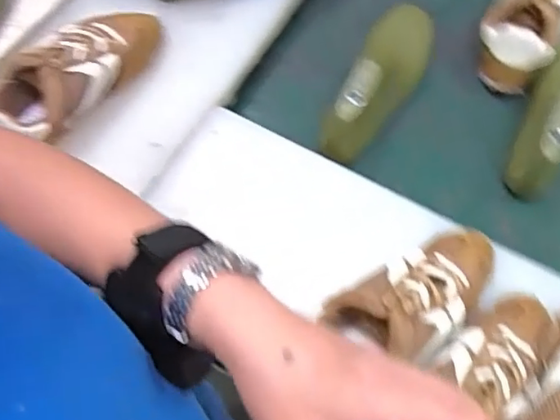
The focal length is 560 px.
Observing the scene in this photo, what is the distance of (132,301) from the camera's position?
28.9 centimetres

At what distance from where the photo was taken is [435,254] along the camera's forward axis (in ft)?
1.743

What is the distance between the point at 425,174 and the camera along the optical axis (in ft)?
2.340

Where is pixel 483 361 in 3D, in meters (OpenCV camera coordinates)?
(0.183, 0.137, 0.484)

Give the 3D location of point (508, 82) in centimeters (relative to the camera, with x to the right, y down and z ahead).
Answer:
(29.4, -16.1, 71.0)

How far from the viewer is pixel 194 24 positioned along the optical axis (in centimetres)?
69.4

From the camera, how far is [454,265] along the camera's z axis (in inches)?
20.46

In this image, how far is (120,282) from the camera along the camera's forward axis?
0.958 feet

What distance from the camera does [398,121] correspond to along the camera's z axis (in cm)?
71.9

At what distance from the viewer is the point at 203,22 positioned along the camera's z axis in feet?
2.285

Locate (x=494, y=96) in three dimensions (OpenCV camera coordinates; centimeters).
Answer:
(28.0, -14.4, 72.2)

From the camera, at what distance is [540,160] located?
60.6cm
